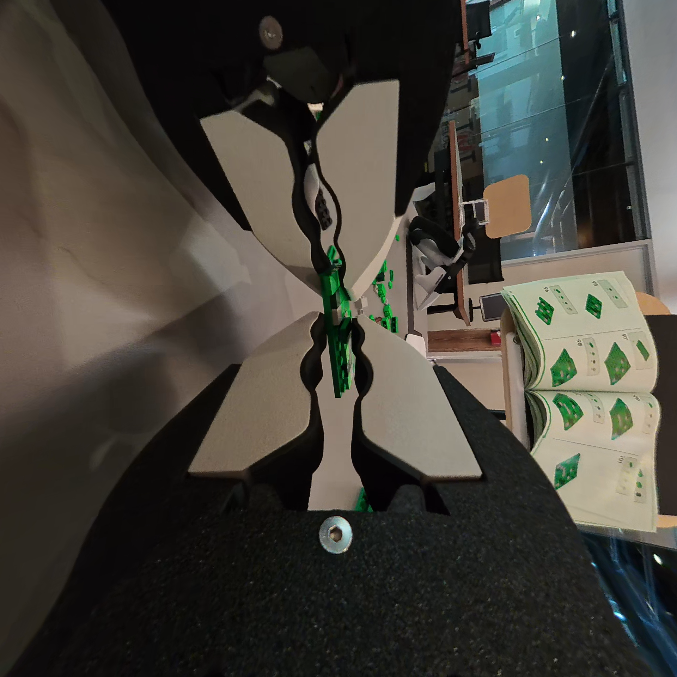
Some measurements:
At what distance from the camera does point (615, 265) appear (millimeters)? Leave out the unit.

3077

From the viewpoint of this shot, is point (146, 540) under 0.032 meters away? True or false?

false

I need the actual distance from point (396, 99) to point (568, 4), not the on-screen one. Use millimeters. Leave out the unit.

5962

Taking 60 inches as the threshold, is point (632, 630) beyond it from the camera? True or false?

true

